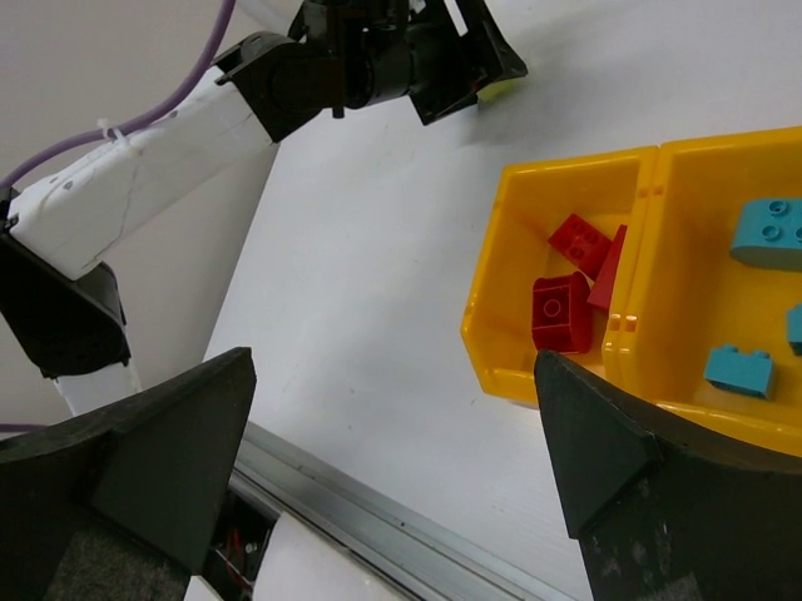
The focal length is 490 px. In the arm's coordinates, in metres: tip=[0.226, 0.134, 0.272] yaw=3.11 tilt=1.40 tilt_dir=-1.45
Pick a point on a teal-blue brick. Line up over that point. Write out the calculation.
Teal-blue brick: at (733, 372)
Where the gripper would land: (669, 457)
Gap right in the image ≈ 0.055 m
Gap up in the image ≈ 0.039 m
Image right, in the arm's axes = (cos(yaw), sin(yaw)) = (cos(3.11), sin(3.11)) = (-1.000, 0.032)
Image up, in the arm's axes = (-sin(yaw), cos(yaw)) = (-0.032, -1.000)
Move = gap right × image right + gap up × image up = 0.055 × (-1.000, 0.032) + 0.039 × (-0.032, -1.000) = (-0.056, -0.037) m
New position = tip + move = (0.226, 0.134) + (-0.056, -0.037) = (0.170, 0.097) m
Length of the move = √((-0.056)² + (-0.037)²) = 0.067 m
Lined up before the move (within 0.02 m)? 0.067 ≥ 0.02, so no
